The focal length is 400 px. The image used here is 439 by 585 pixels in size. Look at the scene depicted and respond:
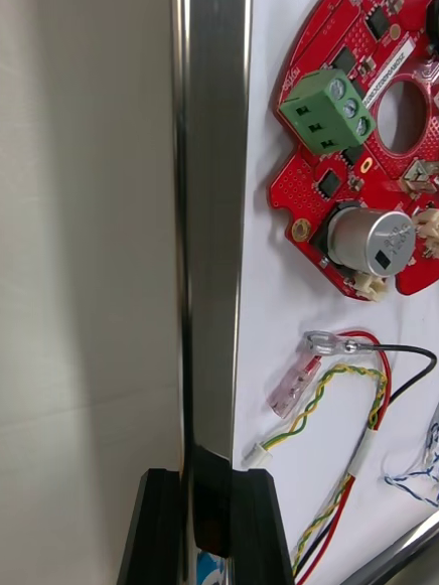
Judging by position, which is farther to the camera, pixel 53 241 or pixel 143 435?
pixel 143 435

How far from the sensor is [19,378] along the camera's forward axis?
111mm

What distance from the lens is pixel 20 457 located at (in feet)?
0.394

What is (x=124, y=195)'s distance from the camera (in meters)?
0.105

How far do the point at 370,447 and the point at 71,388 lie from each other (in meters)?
0.171

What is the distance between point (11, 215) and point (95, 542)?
124 millimetres

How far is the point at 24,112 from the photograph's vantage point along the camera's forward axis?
0.088 meters

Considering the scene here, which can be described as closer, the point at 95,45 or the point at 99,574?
the point at 95,45

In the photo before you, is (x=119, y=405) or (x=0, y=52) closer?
(x=0, y=52)

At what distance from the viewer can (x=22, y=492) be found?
0.126 metres

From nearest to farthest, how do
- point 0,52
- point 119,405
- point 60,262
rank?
point 0,52 → point 60,262 → point 119,405

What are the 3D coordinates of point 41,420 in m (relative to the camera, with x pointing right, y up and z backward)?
(-0.054, -0.039, -0.118)

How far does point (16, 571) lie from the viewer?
136mm

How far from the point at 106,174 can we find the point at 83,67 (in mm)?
25

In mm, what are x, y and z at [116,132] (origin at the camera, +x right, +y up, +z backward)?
(-26, 40, -98)

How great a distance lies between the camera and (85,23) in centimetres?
8.7

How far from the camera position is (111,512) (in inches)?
5.75

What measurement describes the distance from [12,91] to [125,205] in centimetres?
3.6

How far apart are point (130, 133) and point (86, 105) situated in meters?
0.012

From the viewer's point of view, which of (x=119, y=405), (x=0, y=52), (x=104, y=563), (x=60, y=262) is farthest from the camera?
(x=104, y=563)

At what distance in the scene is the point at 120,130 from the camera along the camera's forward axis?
9.9 cm

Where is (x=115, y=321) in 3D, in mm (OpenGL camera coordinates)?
(-31, -9, -117)
